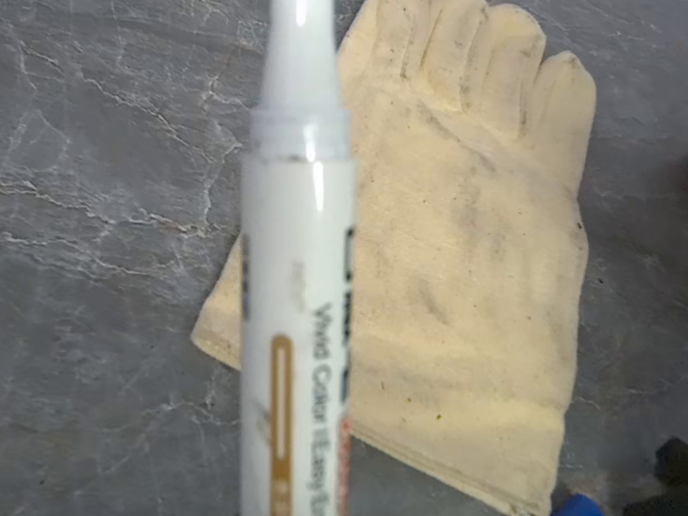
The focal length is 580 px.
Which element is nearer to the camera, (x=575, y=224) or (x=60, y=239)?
(x=60, y=239)

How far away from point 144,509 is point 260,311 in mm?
126

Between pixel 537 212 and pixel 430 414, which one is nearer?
pixel 430 414

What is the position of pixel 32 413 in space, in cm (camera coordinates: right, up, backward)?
(-8.9, -4.2, -16.0)

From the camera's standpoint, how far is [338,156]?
62 millimetres

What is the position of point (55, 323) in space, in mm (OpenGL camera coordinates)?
(-90, -19, -173)

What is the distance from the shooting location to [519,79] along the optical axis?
0.306 meters

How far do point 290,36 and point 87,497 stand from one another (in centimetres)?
14.4

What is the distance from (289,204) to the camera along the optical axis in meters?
0.061

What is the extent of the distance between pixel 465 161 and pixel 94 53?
0.529ft

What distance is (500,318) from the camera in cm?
23.8

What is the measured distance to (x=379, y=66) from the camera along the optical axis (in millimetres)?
270

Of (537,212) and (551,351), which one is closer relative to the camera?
(551,351)

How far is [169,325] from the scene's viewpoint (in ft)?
0.617

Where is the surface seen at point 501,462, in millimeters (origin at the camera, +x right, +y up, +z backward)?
(51, -63, -206)

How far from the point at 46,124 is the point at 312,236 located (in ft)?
0.584

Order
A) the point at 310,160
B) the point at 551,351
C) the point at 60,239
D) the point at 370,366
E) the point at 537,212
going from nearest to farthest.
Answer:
the point at 310,160
the point at 60,239
the point at 370,366
the point at 551,351
the point at 537,212

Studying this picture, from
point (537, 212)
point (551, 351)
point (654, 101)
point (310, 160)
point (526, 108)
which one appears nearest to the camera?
point (310, 160)

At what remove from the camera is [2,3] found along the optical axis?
213 millimetres

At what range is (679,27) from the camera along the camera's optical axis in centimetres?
43.2

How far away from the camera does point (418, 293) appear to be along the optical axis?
23.0cm

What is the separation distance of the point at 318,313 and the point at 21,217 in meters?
0.158

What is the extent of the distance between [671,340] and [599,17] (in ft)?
0.692
